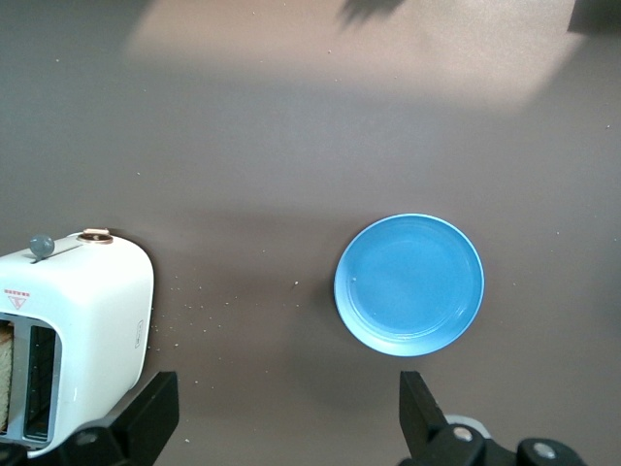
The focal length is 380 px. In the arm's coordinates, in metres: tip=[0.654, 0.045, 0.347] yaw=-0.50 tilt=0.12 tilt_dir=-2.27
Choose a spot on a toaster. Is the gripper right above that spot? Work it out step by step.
Toaster: at (76, 300)
Going straight down, the gripper lands at: (312, 229)
Error right in the image ≈ -0.228 m
Error up in the image ≈ -0.038 m
Image right, in the arm's axes = (cos(yaw), sin(yaw)) = (cos(-0.50), sin(-0.50)) = (0.878, -0.479)
Image up, in the arm's axes = (-sin(yaw), cos(yaw)) = (0.479, 0.878)
Move = error right × image right + error up × image up = -0.228 × (0.878, -0.479) + (-0.038) × (0.479, 0.878) = (-0.218, 0.076) m
Target = tip + move = (0.654, 0.045) + (-0.218, 0.076) = (0.436, 0.121) m
Length of the move = √((-0.218)² + 0.076²) = 0.231 m
Lined up (within 0.02 m)? 0.231 ≥ 0.02, so no
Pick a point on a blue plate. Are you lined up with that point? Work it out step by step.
Blue plate: at (408, 281)
Going straight down, the gripper lands at: (312, 229)
Error right in the image ≈ 0.132 m
Error up in the image ≈ -0.074 m
Image right, in the arm's axes = (cos(yaw), sin(yaw)) = (cos(-0.50), sin(-0.50)) = (0.878, -0.479)
Image up, in the arm's axes = (-sin(yaw), cos(yaw)) = (0.479, 0.878)
Move = error right × image right + error up × image up = 0.132 × (0.878, -0.479) + (-0.074) × (0.479, 0.878) = (0.080, -0.128) m
Target = tip + move = (0.654, 0.045) + (0.080, -0.128) = (0.734, -0.083) m
Length of the move = √(0.080² + (-0.128)²) = 0.151 m
Lined up (within 0.02 m)? 0.151 ≥ 0.02, so no
